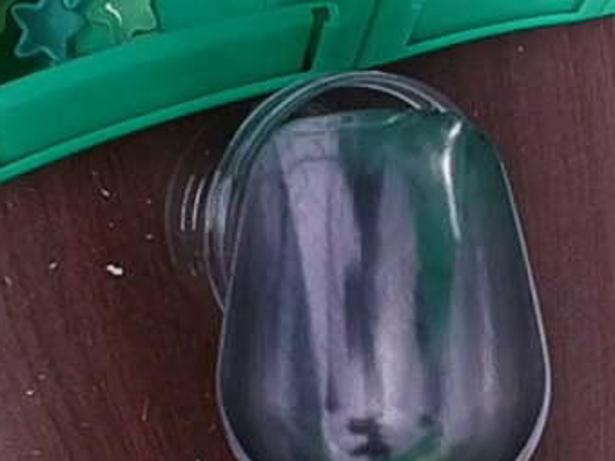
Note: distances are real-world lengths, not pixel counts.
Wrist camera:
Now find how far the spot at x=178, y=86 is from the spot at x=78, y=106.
3 centimetres

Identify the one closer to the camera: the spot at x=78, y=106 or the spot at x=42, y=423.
The spot at x=78, y=106

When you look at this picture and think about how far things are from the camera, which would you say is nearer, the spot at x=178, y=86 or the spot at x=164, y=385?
The spot at x=178, y=86

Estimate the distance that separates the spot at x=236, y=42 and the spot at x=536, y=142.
16 centimetres

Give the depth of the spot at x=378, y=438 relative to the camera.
8 centimetres

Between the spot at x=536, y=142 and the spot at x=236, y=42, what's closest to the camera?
The spot at x=236, y=42

